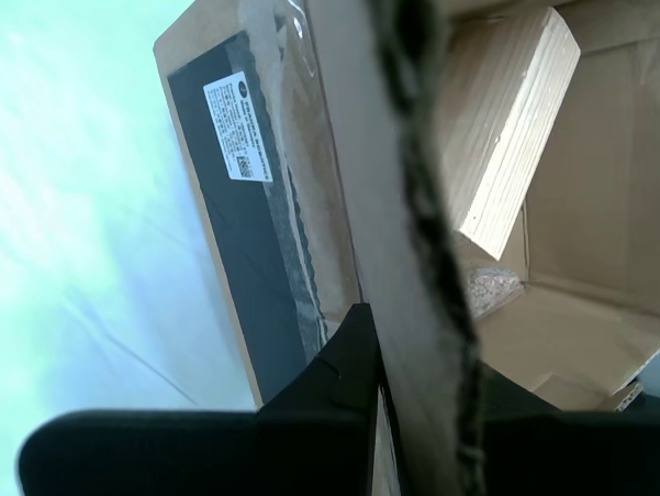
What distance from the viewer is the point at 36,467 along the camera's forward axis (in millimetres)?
33

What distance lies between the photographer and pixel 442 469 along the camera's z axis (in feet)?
0.199

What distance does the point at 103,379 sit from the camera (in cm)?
22.6

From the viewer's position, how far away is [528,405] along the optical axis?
57mm

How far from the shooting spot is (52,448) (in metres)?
0.033

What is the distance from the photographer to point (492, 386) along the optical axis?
0.202ft

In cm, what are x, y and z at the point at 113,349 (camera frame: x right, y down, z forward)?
(-11.5, 5.4, 22.7)

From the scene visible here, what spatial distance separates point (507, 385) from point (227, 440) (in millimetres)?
46

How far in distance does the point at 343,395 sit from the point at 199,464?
0.029m

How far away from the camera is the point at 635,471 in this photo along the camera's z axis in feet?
0.108

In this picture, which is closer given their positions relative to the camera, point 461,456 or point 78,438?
point 78,438

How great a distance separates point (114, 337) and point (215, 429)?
224mm

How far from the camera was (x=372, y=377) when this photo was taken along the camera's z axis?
0.066m

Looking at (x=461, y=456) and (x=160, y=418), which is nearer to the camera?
(x=160, y=418)

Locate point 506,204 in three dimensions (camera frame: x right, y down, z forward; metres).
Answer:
(0.084, -0.021, 0.200)

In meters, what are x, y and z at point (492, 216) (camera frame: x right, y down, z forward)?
(0.076, -0.015, 0.196)

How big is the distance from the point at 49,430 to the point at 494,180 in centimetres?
19.4

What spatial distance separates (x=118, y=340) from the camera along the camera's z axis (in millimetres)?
227

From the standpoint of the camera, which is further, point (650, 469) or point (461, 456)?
point (461, 456)

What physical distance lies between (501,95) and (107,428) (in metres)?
0.213
